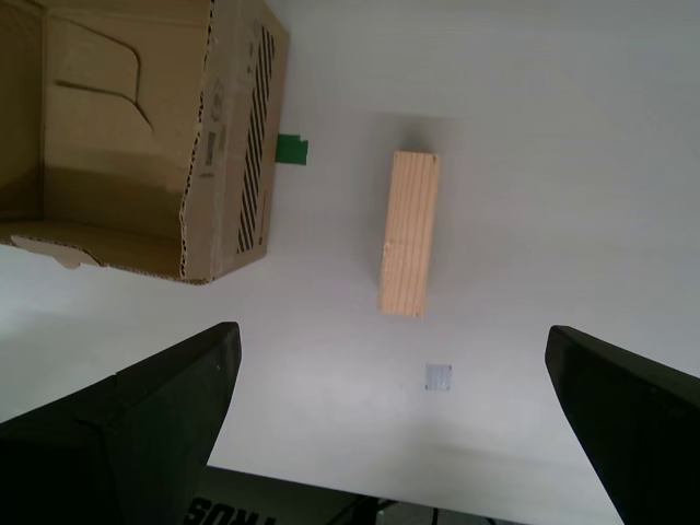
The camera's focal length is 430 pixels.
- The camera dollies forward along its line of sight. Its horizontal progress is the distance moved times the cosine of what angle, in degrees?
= 78
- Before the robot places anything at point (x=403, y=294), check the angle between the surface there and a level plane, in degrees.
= 1
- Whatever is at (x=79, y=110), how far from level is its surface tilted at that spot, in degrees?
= 0
